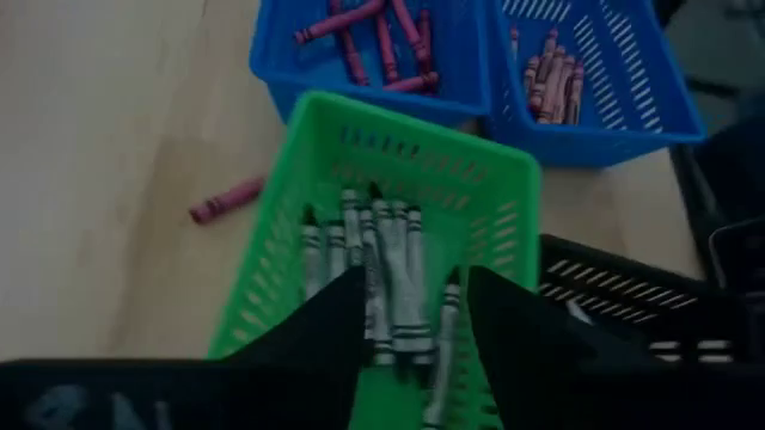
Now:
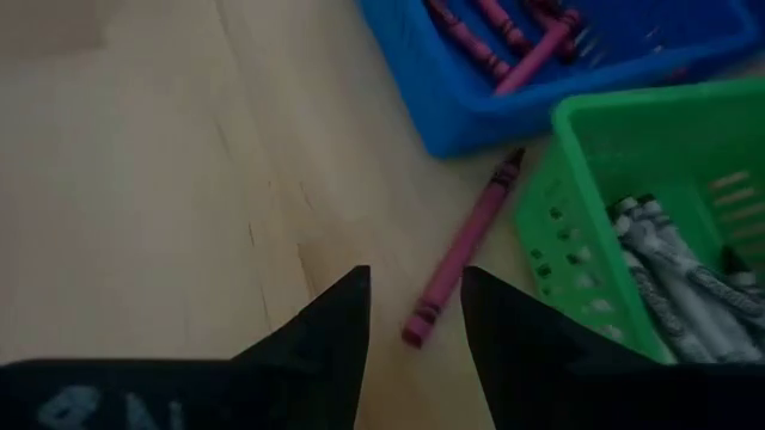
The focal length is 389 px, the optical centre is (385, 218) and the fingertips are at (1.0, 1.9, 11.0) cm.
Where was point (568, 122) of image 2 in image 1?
[302, 102]
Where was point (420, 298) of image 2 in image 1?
[216, 197]
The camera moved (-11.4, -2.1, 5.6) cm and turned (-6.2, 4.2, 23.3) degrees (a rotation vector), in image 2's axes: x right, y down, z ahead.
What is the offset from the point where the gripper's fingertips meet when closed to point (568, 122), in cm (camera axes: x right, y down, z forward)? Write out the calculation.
Match in image 1: (302, 102)
Lens distortion: small
Without the rotation = (302, 102) rotated by (6.2, -4.2, -23.3) degrees = (218, 104)
Shift in x = 218 − 568 = -350 px
Pixels from centre = 218 − 385 = -167 px
Depth = (focal length × move right − pixels from centre × move ahead) ÷ shift = (389 × (-11.4) − (-167) × 5.6) ÷ (-350) = (-4434.6 − (-935.2)) ÷ (-350) = -3499.4 ÷ (-350) = 10.0 cm
Right of the camera = (x − centre x) × depth ÷ focal length = (568 − 385) × 10.0 ÷ 389 = 4.7 cm
Down from the camera = (y − centre y) × depth ÷ focal length = (122 − 218) × 10.0 ÷ 389 = -2.5 cm
From the fingertips = (right, down, depth) − fingertips = (4.7, -2.5, 10.0) − (1.0, 1.9, 11.0) = (3.7, -4.4, -1.0) cm
Between the fingers? no
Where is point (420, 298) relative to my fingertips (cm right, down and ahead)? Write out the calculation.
Match in image 1: (216, 197)
Lens distortion: small
Without the rotation = (216, 197) rotated by (6.2, -4.2, -23.3) degrees = (178, 232)
Shift in x = 178 − 420 = -242 px
Pixels from centre = 178 − 385 = -207 px
Depth = (focal length × move right − pixels from centre × move ahead) ÷ shift = (389 × (-11.4) − (-207) × 5.6) ÷ (-242) = (-4434.6 − (-1159.2)) ÷ (-242) = -3275.4 ÷ (-242) = 13.5 cm
Right of the camera = (x − centre x) × depth ÷ focal length = (420 − 385) × 13.5 ÷ 389 = 1.2 cm
Down from the camera = (y − centre y) × depth ÷ focal length = (298 − 218) × 13.5 ÷ 389 = 2.8 cm
From the fingertips = (right, down, depth) − fingertips = (1.2, 2.8, 13.5) − (1.0, 1.9, 11.0) = (0.2, 0.9, 2.5) cm
Between the fingers? no
